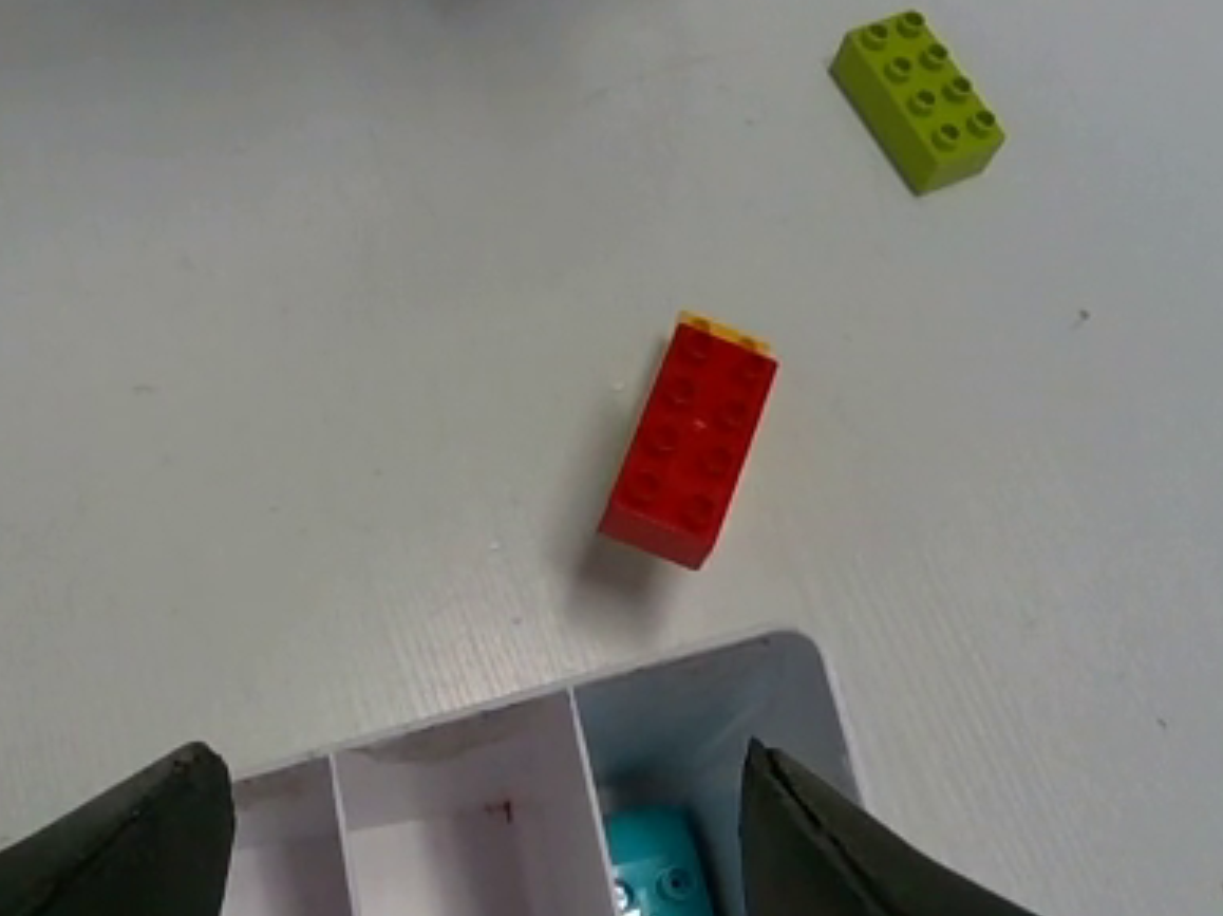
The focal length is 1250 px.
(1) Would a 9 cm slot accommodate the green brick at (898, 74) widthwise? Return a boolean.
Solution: true
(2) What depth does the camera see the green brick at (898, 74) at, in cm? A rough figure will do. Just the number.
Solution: 45
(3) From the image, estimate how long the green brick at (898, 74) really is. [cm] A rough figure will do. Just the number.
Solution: 7
